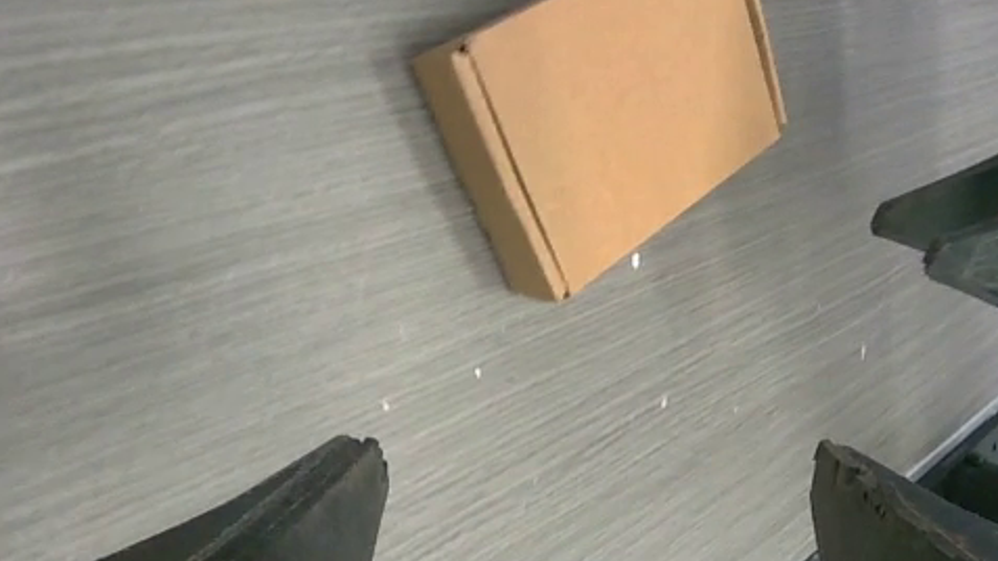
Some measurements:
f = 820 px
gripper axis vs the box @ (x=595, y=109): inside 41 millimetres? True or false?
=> True.
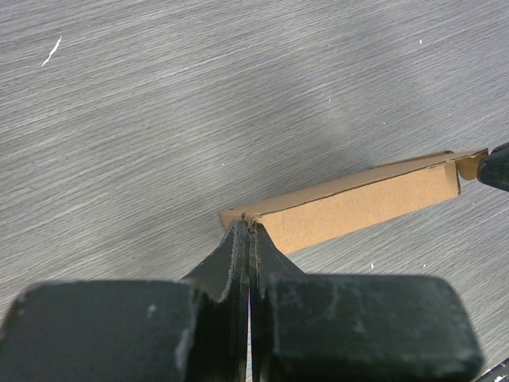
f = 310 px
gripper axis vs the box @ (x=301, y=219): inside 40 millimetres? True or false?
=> True.
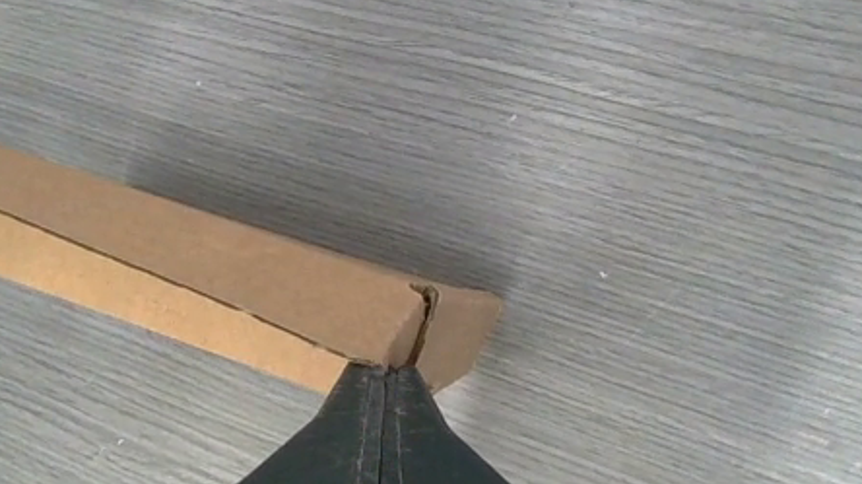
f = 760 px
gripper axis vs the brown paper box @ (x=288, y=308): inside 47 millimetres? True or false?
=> True.
